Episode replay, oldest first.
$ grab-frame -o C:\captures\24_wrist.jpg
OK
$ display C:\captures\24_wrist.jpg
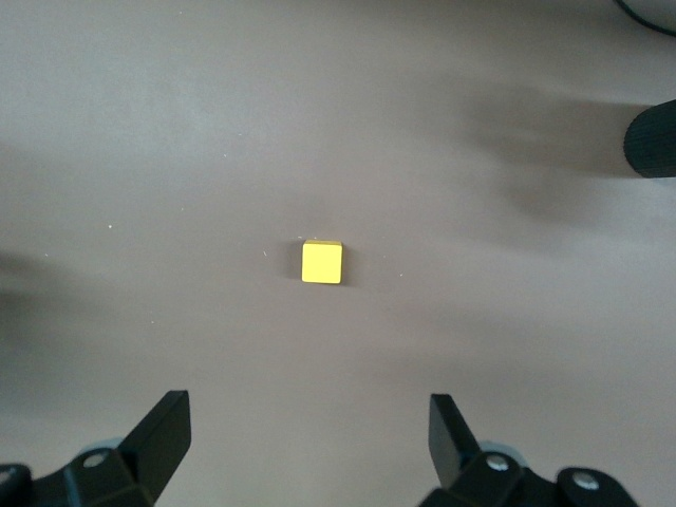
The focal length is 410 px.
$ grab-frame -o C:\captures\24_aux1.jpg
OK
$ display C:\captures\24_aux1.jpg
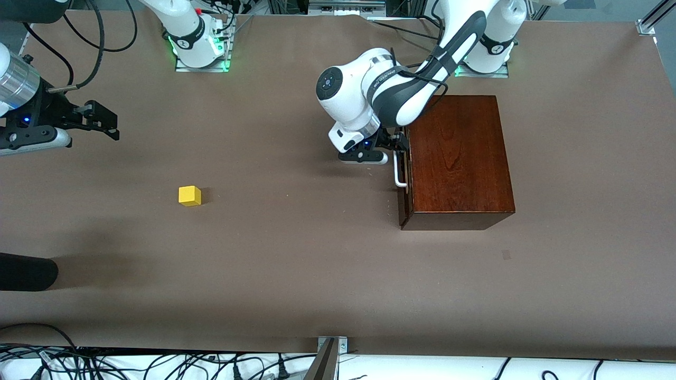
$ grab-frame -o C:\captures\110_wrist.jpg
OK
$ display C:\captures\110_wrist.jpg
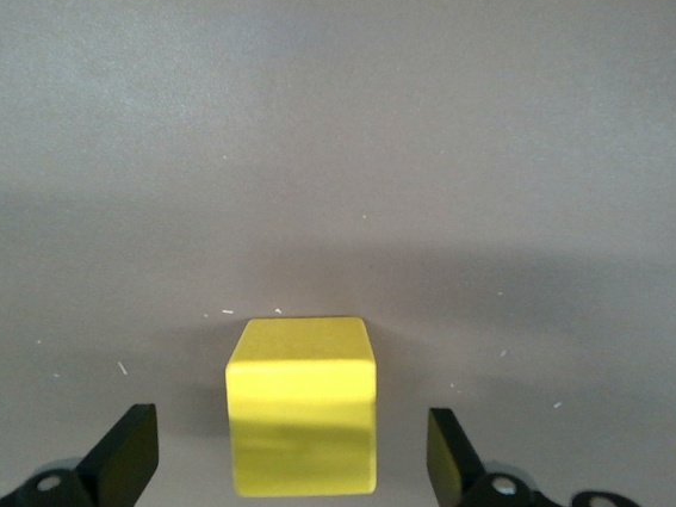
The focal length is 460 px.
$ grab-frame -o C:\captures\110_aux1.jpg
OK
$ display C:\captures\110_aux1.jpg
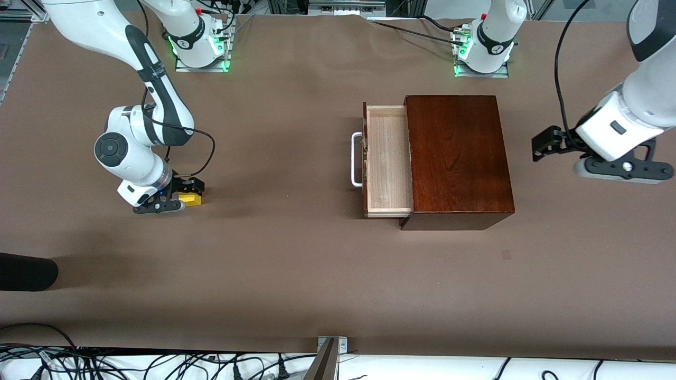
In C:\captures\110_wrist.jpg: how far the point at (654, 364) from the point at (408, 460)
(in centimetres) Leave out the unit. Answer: 11.8
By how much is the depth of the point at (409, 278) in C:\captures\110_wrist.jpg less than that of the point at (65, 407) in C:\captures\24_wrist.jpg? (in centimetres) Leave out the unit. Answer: 41.3
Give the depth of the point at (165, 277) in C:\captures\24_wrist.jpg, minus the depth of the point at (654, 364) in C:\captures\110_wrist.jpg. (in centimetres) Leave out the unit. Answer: 37.4
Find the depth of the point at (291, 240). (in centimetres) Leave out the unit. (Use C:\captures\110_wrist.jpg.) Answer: 19.3
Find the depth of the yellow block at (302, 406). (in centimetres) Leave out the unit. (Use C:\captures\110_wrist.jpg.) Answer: 15.5
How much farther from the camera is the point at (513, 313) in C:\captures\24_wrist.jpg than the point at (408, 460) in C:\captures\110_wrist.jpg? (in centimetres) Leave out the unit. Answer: 37.2
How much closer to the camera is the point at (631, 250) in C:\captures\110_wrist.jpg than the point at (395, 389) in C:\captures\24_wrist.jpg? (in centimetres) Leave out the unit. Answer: 40.7
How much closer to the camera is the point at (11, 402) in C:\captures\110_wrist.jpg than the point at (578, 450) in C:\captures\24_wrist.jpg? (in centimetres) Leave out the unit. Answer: 41.1
